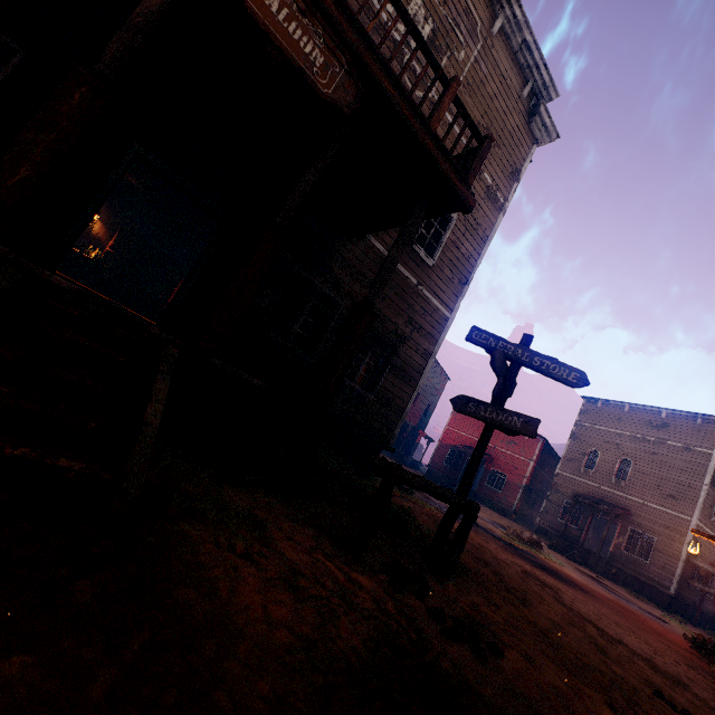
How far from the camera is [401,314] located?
916 centimetres

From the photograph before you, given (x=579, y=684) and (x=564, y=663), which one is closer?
(x=579, y=684)

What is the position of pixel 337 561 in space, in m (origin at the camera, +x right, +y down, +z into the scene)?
(-0.16, 1.68, 2.95)

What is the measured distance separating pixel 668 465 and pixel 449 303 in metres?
21.3

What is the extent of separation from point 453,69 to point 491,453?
90.2 feet

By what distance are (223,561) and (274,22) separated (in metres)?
4.60

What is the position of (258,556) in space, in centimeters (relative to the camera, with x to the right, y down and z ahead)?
(-66, 132, 238)

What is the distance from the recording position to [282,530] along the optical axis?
120 inches

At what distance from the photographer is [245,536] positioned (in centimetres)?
254

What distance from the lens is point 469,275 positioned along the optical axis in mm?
10422

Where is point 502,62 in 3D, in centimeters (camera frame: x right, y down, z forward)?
(403, -823, 996)

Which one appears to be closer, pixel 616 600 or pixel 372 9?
pixel 372 9

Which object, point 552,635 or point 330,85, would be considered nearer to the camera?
point 330,85

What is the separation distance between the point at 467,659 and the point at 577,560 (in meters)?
23.6

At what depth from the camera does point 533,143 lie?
1127 cm

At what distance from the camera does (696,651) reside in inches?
342

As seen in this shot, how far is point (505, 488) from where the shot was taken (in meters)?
28.2

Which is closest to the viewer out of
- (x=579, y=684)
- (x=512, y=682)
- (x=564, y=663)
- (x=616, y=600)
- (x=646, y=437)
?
(x=512, y=682)

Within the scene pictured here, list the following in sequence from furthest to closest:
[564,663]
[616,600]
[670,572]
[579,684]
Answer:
1. [670,572]
2. [616,600]
3. [564,663]
4. [579,684]

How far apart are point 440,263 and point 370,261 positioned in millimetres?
2370

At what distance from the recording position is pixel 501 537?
12.7m

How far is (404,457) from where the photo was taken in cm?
3422

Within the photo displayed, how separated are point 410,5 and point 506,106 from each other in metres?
3.94
